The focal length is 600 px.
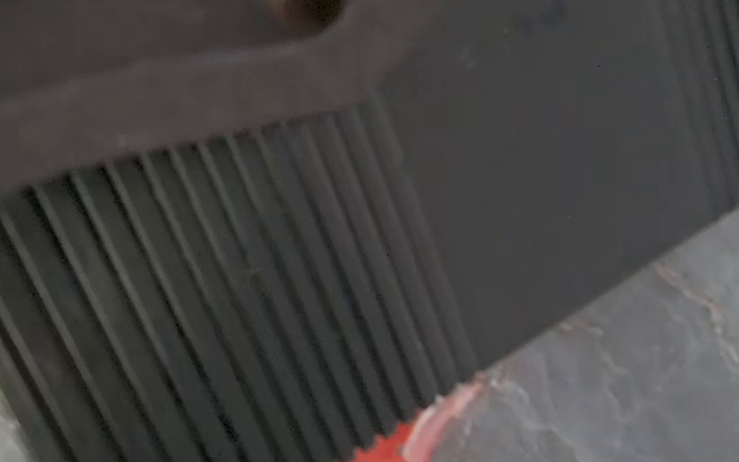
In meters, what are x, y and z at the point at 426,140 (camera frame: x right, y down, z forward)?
(0.006, -0.010, 0.073)

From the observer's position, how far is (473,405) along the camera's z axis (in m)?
0.112

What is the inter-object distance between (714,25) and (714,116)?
0.011m

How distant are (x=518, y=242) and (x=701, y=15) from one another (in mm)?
36

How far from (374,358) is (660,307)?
0.255 ft

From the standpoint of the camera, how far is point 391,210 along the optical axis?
0.071 meters

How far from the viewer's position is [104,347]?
5.6cm

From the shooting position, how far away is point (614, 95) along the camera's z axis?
86 mm

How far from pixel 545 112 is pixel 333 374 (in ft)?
0.130

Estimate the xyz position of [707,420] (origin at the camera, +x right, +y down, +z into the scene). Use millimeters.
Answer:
(64, 36, 137)

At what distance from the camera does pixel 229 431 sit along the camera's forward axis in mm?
64

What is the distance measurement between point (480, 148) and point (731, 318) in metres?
0.087

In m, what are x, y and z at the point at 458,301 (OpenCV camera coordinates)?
(0.010, 0.008, 0.077)

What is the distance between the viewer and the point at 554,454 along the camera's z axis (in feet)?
0.395

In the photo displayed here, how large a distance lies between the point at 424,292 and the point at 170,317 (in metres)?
0.030

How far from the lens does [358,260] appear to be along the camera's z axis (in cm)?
7.0

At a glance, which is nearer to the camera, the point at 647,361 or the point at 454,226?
the point at 454,226

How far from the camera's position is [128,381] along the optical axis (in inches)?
2.29

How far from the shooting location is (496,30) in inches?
3.03
